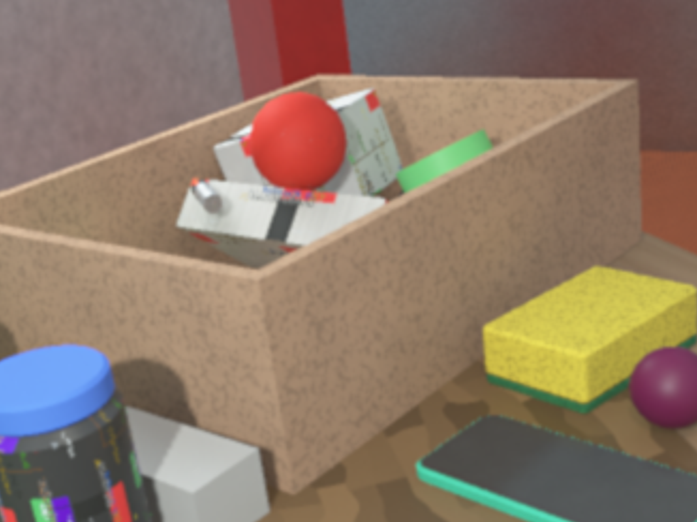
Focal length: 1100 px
Along the depth axis, the sponge near [589, 336] lies beyond the jar near [63, 476] by 15 centimetres.
Taking depth into account, the point at [206, 150] and the sponge near [589, 336] are 39 centimetres apart.
The distance between the lens and the phone near [578, 488] is 53 centimetres.
